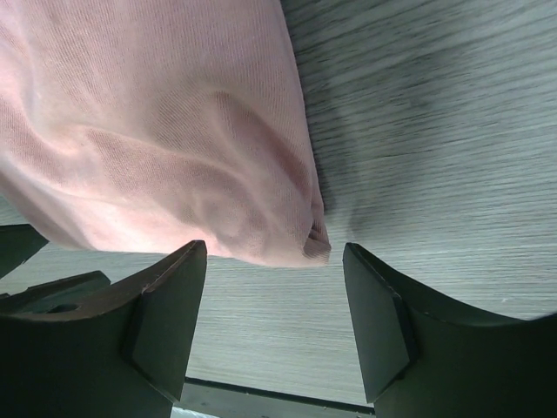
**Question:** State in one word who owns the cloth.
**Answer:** Unknown

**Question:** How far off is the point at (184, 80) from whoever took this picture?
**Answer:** 97 mm

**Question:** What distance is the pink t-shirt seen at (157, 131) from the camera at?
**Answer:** 110 mm

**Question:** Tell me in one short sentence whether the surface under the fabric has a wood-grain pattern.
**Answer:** Yes, the surface has a wood-grain pattern.

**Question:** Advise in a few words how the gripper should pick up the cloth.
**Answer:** Pinch the corner gently, then lift slowly.

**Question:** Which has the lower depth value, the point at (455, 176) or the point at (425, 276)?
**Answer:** The point at (455, 176)

